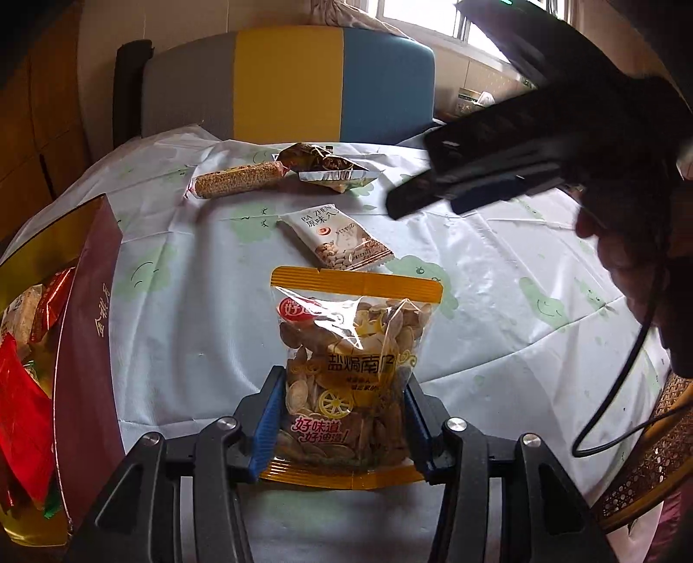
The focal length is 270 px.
- If you stretched a string from the spot at column 564, row 299 straight to the spot at column 436, row 272, how long would it be?
- Around 14.8 cm.
- Which is nearer to the camera, would you say: the spot at column 256, row 254 or the spot at column 396, row 347?
- The spot at column 396, row 347.
- Depth reading at the spot at column 311, row 390?
- Around 9.7 cm.
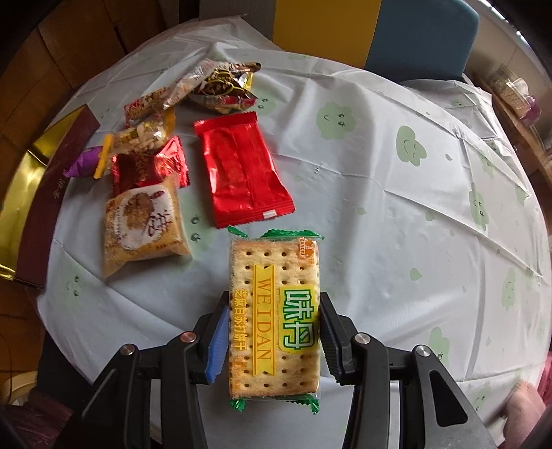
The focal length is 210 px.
- If you stretched a string from the spot at column 357, row 231 straight to the spot at column 395, row 221, how long would it be?
- Around 4.1 cm.
- Which is nearer to the camera, would you say: the spot at column 357, row 231 or the spot at column 431, row 111?
- The spot at column 357, row 231.
- Depth reading at the spot at column 395, row 221?
- Around 16.4 cm.
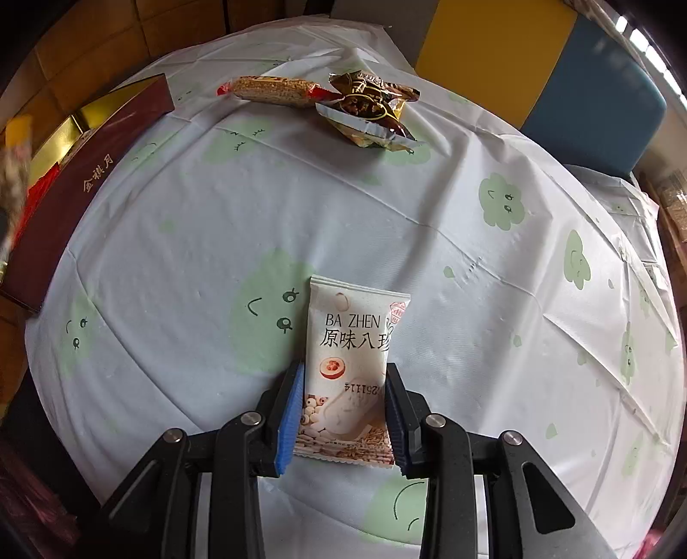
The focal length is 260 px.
- If you stretched a string from the spot at column 271, row 282 straight to the spot at column 277, row 353, how long would it be?
- Around 3.7 cm.
- Which is nearer to the camera, would you say: the spot at column 277, row 353 or the spot at column 248, row 160?
- The spot at column 277, row 353.
- Depth reading at the spot at column 287, row 194?
- Around 15.4 cm.
